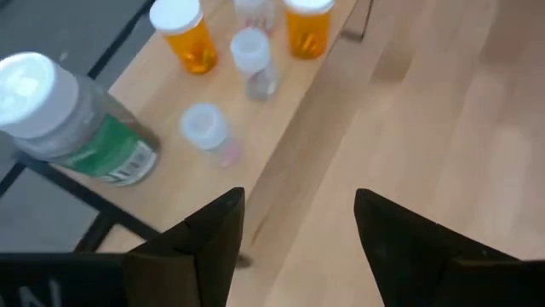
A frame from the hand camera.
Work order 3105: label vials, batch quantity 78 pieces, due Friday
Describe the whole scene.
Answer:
A light wooden surface with a dark frame holds a large white-capped bottle, some orange containers and some small clear ones. A pale wood-look floor fills the right side of the view. Two black gripper fingers reach in from the bottom edge.
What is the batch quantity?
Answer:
The batch quantity is 78 pieces.
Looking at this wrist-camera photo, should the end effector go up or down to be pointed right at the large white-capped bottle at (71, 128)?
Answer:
The gripper should go up.
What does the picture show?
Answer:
It shows several small bottles and a larger white-capped one on a light wooden surface, with dark gripper fingers at the bottom.
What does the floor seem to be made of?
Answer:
The floor looks like wood or a wood-look laminate.
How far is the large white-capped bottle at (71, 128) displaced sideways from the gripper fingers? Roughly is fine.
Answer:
It comes to 14cm to the left.
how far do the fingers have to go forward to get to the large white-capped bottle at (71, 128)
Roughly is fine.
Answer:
Around 7cm to go.
